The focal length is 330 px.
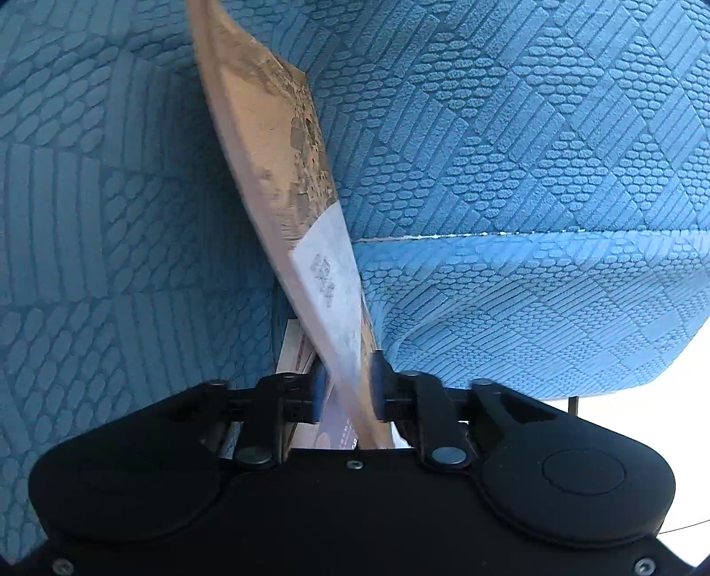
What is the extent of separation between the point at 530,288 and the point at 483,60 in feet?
0.763

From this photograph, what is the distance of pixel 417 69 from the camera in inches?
8.92

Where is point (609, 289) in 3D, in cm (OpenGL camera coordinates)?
(28.3, -0.7, -29.2)

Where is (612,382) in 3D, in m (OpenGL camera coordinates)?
(0.457, -0.177, -0.440)

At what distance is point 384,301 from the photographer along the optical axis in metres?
0.357

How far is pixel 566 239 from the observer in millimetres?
270

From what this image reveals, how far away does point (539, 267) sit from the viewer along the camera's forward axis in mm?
291

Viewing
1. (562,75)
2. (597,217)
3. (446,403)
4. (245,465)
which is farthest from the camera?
(597,217)

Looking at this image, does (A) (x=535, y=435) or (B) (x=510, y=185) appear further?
(B) (x=510, y=185)

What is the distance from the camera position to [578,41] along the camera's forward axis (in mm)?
163

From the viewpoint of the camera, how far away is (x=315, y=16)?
184 millimetres

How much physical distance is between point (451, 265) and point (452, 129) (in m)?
0.130

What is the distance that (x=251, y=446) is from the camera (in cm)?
6.2

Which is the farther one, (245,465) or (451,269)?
(451,269)

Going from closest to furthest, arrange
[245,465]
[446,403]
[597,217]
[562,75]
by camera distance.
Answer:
[245,465]
[446,403]
[562,75]
[597,217]

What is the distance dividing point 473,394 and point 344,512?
0.188 ft

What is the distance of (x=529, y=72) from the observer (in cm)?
19.9

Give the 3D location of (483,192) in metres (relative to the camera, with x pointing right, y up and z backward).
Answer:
(0.118, 0.084, -0.284)

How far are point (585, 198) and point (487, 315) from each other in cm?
18.1

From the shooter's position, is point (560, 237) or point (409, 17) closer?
point (409, 17)

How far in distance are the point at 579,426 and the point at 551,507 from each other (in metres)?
0.030

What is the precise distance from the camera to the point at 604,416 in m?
0.493

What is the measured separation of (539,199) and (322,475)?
303 mm
